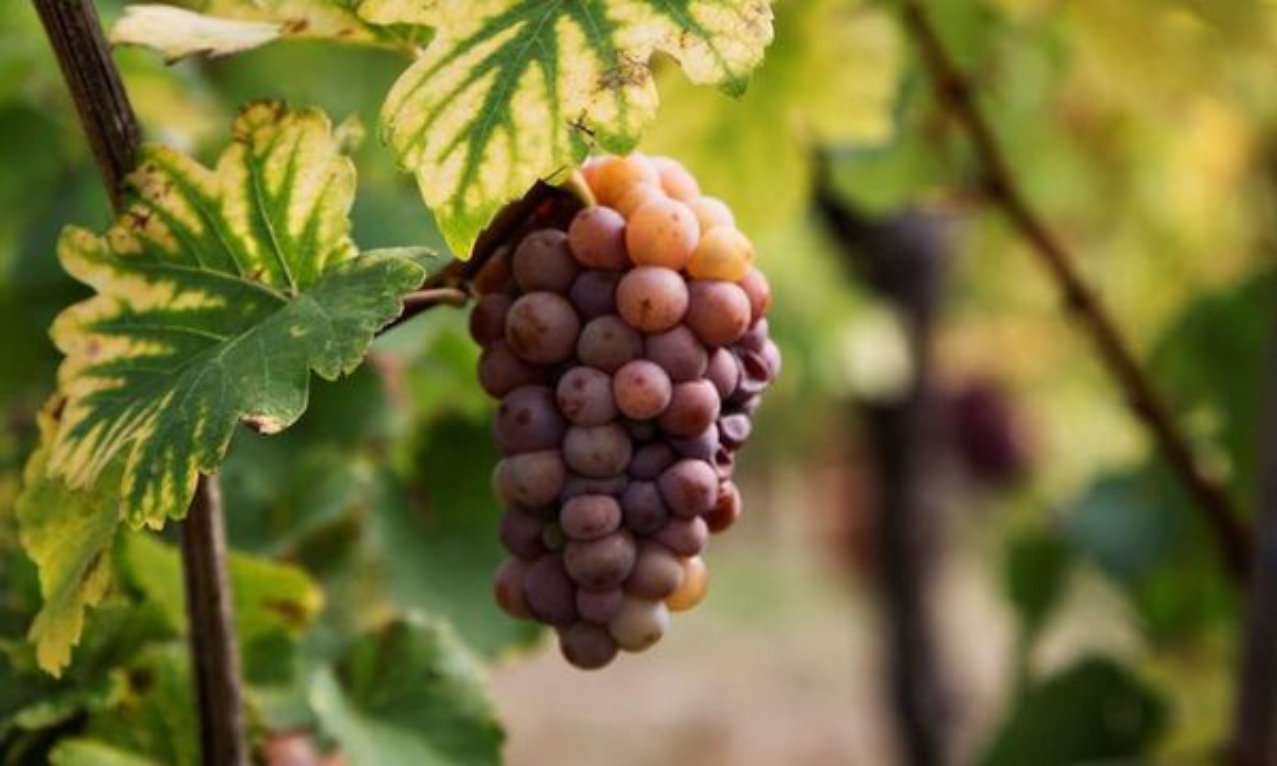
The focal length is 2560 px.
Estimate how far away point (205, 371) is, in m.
0.595
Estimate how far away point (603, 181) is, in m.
0.643
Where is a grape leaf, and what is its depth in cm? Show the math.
Position in the image: (216, 307)
Edges: (75, 486), (339, 137)
Span in pixels = √((339 - 75)² + (486 - 137)²) = 438 px
Real span ≈ 10.5 cm
Distance from the camera = focal length · real span / span in pixels = 2560 · 10.5 / 438 = 61.4 cm
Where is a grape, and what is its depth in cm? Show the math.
Position in the image: (618, 401)
Edges: (592, 664), (639, 154)
Span in pixels = √((639 - 592)² + (664 - 154)²) = 512 px
Real span ≈ 12.5 cm
Distance from the camera = focal length · real span / span in pixels = 2560 · 12.5 / 512 = 62.5 cm
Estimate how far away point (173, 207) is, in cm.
62.2
